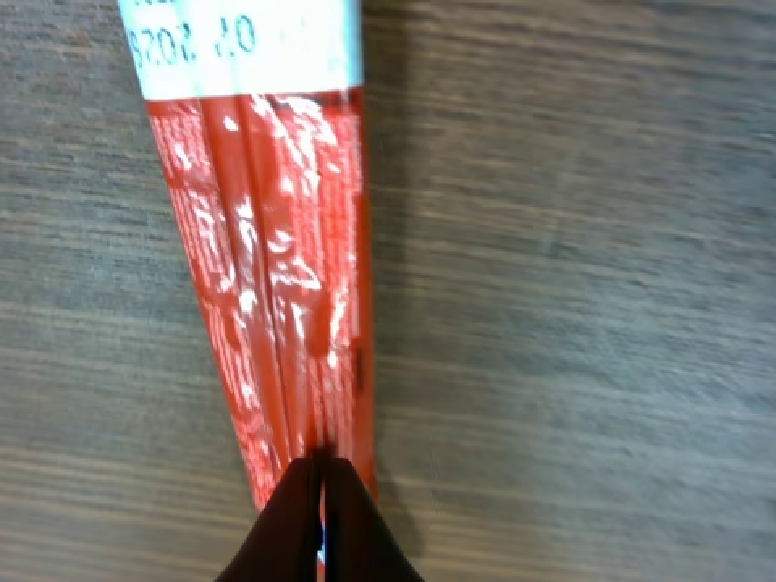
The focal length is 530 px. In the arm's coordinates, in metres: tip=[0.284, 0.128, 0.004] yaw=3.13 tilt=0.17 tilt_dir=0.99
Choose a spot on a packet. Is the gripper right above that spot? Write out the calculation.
Packet: at (249, 63)
Spot straight below the gripper: (329, 410)
Error right in the picture ≈ -0.010 m
Error up in the picture ≈ 0.068 m
Picture right, in the arm's axes = (cos(yaw), sin(yaw)) = (cos(3.13), sin(3.13)) = (-1.000, 0.012)
Picture up, in the arm's axes = (-sin(yaw), cos(yaw)) = (-0.012, -1.000)
Move = error right * picture right + error up * picture up = -0.010 * (-1.000, 0.012) + 0.068 * (-0.012, -1.000) = (0.009, -0.068) m
New position = tip + move = (0.284, 0.128) + (0.009, -0.068) = (0.293, 0.060) m
Length of the move = sqrt(0.009^2 + (-0.068)^2) = 0.069 m
Lined up (within 0.02 m)? 0.069 >= 0.02, so no
